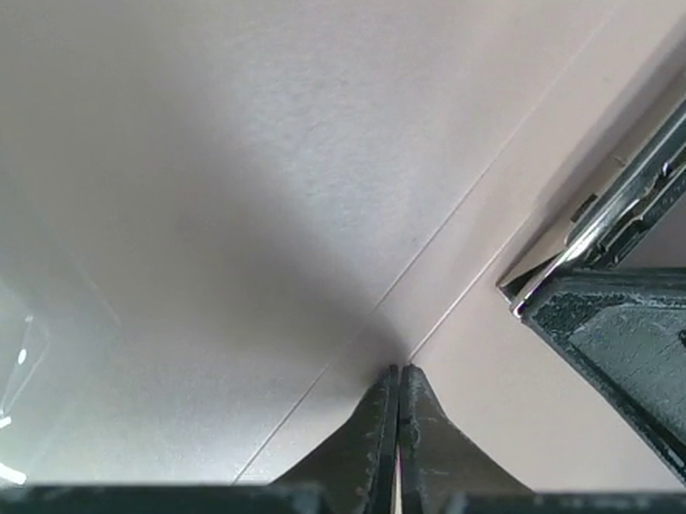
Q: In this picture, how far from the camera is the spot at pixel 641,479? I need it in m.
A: Its depth is about 0.221 metres.
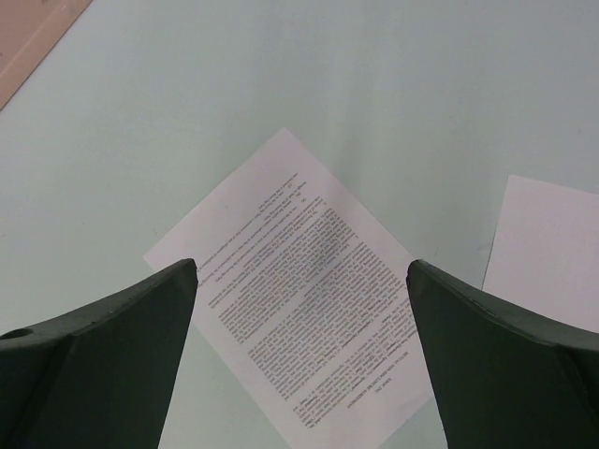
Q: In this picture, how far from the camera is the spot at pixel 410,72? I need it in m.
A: Its depth is about 0.397 metres.
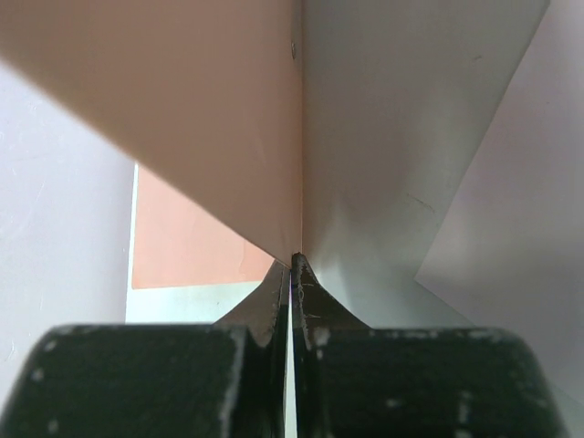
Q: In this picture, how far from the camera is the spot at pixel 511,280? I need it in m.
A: Its depth is about 0.109 metres.
